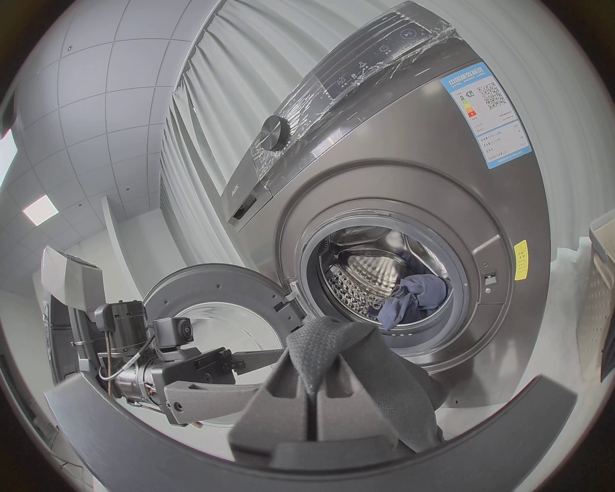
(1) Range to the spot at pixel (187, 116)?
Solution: Its depth is about 115.1 cm.
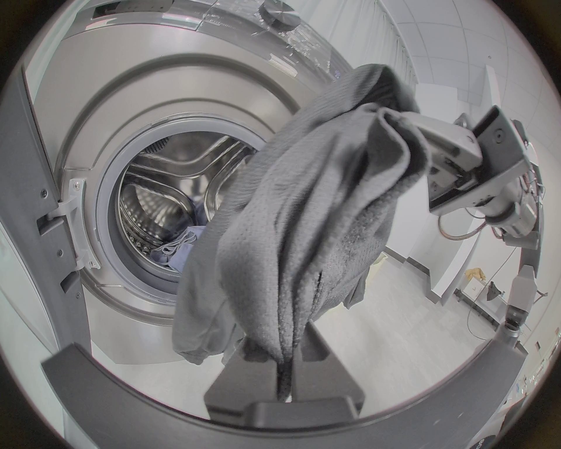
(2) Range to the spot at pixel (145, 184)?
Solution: Its depth is about 34.0 cm.
